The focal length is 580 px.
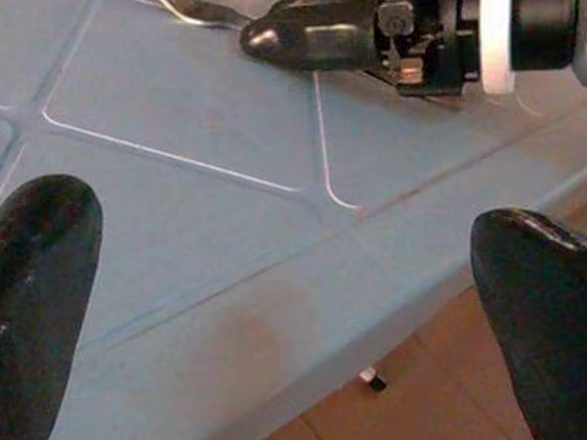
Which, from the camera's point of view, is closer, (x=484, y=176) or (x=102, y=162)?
(x=102, y=162)

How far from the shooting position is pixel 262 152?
0.208 metres

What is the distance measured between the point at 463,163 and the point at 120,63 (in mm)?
143

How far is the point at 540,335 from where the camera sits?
0.085 metres

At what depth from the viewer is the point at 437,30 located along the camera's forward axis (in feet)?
0.691

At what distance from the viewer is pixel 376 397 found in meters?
0.961

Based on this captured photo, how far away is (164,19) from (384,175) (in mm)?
129

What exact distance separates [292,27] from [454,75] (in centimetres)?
6.9

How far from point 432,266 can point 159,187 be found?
91mm

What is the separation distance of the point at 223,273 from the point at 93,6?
0.162 meters

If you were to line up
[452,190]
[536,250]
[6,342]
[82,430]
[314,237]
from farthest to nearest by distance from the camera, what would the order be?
[452,190] > [314,237] > [82,430] > [536,250] > [6,342]

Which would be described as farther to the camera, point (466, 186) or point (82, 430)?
point (466, 186)

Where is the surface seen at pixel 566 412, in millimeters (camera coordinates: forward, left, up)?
(79, -35, -25)

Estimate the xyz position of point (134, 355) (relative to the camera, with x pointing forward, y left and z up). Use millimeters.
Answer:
(142, 39, -33)

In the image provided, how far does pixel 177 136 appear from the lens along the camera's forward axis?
204 mm

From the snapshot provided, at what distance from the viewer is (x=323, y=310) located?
167 millimetres

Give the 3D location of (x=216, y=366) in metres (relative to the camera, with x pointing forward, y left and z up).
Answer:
(0.146, 0.019, -0.036)

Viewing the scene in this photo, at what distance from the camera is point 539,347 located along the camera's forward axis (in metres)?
0.085

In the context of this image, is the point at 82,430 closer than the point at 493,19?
Yes

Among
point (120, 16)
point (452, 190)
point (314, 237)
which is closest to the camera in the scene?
point (314, 237)

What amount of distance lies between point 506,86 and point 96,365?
171mm

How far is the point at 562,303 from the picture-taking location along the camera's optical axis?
3.19 inches

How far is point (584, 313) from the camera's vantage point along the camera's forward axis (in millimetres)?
77
